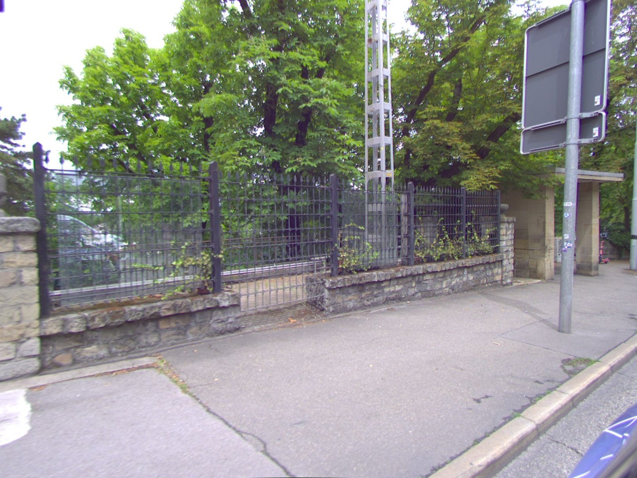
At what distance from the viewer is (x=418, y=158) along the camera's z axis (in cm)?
1119

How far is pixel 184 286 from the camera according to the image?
448 centimetres

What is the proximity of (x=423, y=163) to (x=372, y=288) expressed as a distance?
19.0 ft

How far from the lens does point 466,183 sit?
9795 mm

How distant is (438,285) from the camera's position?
818 centimetres

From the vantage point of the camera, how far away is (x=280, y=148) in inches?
348

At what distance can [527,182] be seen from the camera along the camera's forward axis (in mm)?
11012

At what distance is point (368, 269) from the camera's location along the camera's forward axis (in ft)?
22.1

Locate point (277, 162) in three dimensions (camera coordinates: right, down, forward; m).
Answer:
(-1.07, -1.89, 10.17)

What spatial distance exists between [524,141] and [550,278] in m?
7.09

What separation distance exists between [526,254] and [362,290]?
8.50 metres

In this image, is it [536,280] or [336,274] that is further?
[536,280]

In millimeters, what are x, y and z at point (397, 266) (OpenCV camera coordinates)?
(1464, 484, 7386)

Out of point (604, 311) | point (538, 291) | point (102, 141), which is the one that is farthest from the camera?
point (102, 141)

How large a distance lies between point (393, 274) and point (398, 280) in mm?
271

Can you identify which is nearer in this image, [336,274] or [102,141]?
[336,274]

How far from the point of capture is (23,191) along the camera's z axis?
27.9 metres

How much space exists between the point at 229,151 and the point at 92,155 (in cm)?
552

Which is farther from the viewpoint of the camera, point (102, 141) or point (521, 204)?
point (521, 204)

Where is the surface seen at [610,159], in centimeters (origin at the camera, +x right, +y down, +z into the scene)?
(1504, -391, 2106)

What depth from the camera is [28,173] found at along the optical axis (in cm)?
2653

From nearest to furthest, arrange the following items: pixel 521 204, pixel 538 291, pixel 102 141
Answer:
pixel 538 291 < pixel 102 141 < pixel 521 204

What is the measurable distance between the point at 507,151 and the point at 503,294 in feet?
13.6
